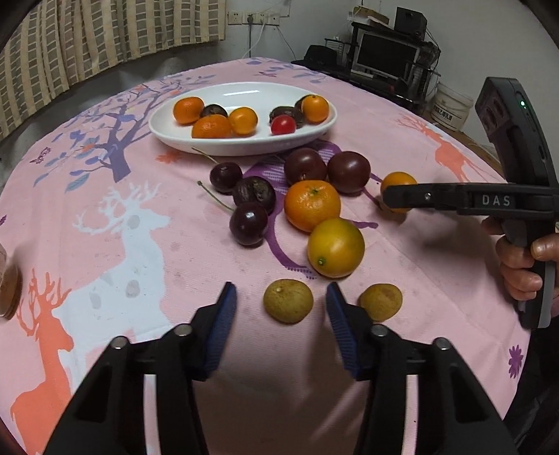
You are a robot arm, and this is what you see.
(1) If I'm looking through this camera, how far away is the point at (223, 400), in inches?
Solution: It's roughly 3.6 in from the lens.
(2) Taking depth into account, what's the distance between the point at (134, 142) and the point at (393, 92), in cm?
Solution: Best guess: 111.1 cm.
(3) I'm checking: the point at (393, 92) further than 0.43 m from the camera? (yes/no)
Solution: Yes
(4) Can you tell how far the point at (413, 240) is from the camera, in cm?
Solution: I'd estimate 17.1 cm.
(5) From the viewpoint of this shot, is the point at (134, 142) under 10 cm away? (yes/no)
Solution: No
